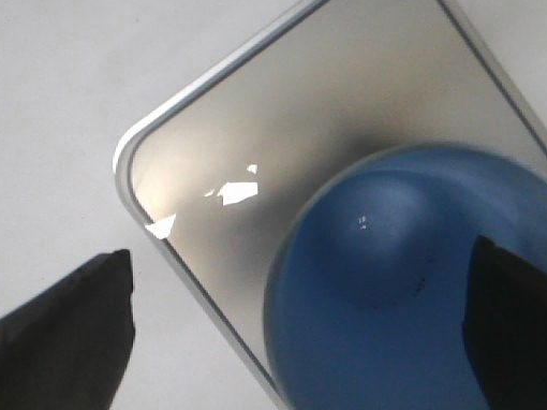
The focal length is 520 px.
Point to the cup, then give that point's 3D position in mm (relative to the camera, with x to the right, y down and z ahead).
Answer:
[415,336], at (48, 44, 180)

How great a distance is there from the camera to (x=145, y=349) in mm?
232

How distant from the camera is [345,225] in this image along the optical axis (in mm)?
202

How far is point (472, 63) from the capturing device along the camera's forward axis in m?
0.18

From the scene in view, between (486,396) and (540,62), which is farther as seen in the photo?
(540,62)

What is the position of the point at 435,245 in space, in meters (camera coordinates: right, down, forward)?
(0.061, 0.015, 0.197)

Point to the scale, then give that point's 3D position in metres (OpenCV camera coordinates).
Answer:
(307,112), at (0.012, -0.033, 0.184)

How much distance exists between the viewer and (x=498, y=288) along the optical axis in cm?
9.6

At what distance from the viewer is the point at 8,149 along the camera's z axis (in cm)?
22.5

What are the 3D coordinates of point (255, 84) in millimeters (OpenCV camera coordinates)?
(-6, -43, 183)

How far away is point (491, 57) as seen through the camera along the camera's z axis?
0.598 ft

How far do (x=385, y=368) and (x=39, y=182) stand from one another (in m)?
0.16

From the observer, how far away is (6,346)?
0.235 ft

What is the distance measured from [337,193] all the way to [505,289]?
109 mm

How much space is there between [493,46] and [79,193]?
185 mm

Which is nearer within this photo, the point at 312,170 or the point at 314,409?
the point at 314,409

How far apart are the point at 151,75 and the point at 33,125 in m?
0.05

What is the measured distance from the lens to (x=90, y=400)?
0.308 feet

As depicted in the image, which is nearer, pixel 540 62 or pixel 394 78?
pixel 394 78
